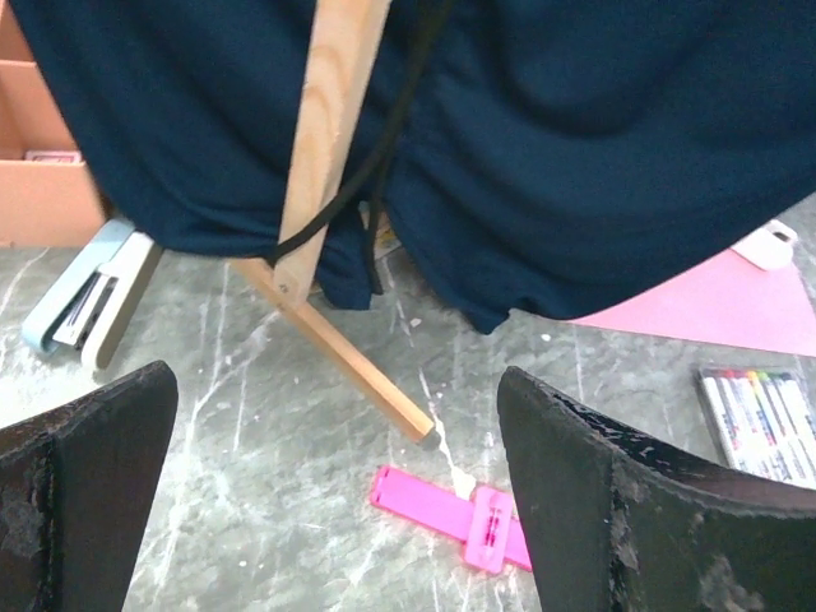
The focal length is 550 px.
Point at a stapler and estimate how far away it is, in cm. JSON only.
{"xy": [79, 318], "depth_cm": 34.7}
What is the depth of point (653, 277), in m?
0.367
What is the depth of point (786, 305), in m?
0.534
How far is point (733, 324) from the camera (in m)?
0.506
